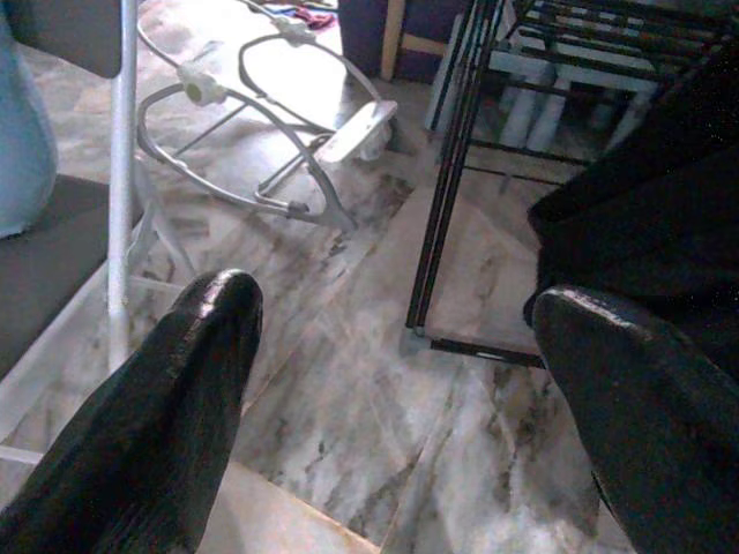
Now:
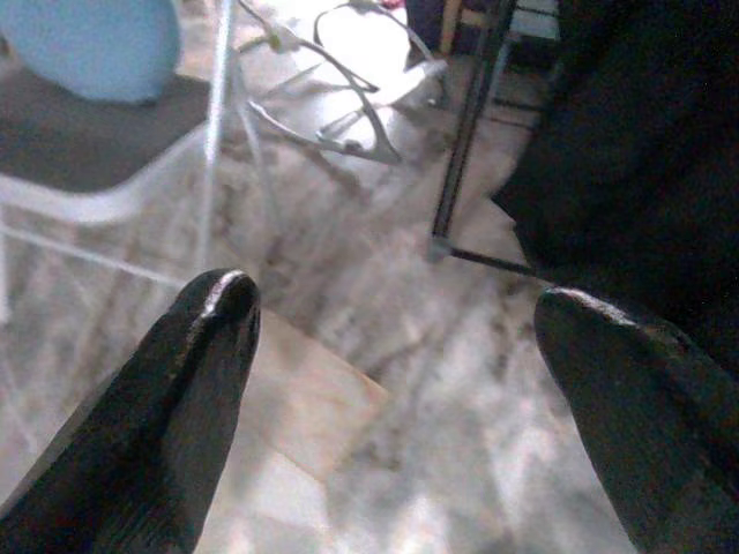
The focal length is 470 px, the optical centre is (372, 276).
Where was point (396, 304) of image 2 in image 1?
[373, 417]
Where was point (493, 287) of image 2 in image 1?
[479, 378]
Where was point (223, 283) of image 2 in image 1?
on the gripper
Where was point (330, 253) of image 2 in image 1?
[285, 355]
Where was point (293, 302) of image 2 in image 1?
[246, 434]
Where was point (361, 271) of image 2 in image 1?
[326, 377]
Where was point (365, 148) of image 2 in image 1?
[314, 212]
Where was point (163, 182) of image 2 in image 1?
[42, 371]
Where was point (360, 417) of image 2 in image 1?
out of view
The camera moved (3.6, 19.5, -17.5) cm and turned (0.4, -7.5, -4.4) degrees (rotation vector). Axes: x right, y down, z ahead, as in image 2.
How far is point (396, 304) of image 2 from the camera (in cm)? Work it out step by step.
Match in image 1: (373, 417)
Lens distortion: small
Without the rotation = (373, 417) rotated by (-0.4, 7.5, 4.4) degrees = (424, 424)
Parallax in y = 424 - 304 = 120 px
Pixels from centre = 424 - 276 = 148 px
Depth = (focal length * move down - pixels from centre * move ahead) / parallax = (470 * 19.5 - 148 * (-17.5)) / 120 = (9165 - (-2590)) / 120 = 11755 / 120 = 98.0 cm
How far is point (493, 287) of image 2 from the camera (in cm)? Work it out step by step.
Match in image 1: (479, 378)
Lens distortion: small
Without the rotation = (479, 378) rotated by (-0.4, 7.5, 4.4) degrees = (537, 396)
Parallax in y = 396 - 287 = 109 px
Pixels from centre = 396 - 276 = 120 px
Depth = (focal length * move down - pixels from centre * move ahead) / parallax = (470 * 19.5 - 120 * (-17.5)) / 109 = (9165 - (-2100)) / 109 = 11265 / 109 = 103.3 cm
